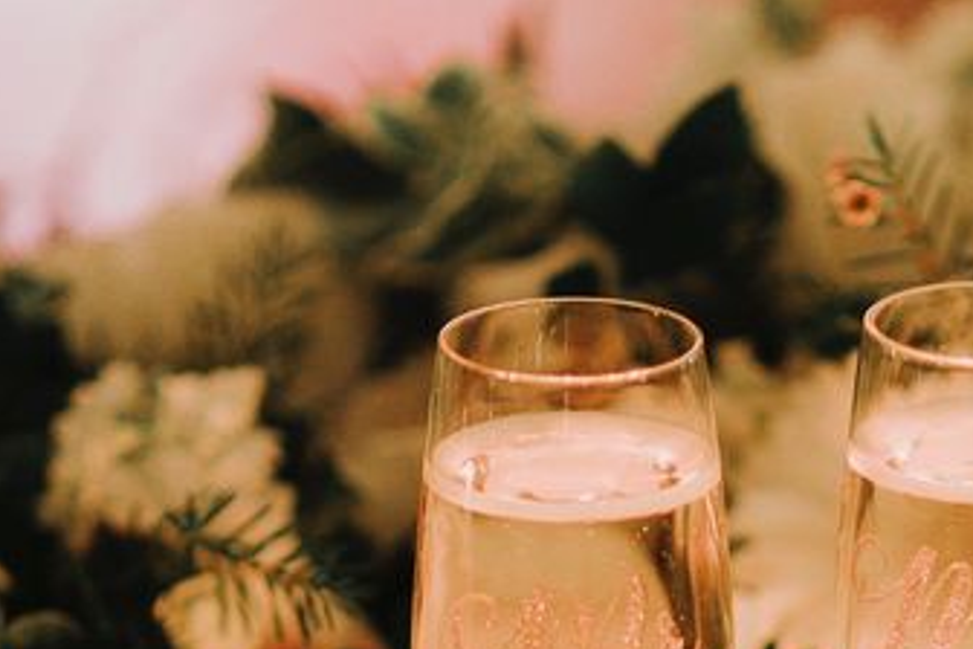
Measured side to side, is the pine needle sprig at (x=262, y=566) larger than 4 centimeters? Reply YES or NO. NO
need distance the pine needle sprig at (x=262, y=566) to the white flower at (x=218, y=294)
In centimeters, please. 9.6
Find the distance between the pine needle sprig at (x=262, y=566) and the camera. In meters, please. 0.726
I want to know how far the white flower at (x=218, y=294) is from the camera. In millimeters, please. 802
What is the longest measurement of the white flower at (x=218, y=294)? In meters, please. 0.078
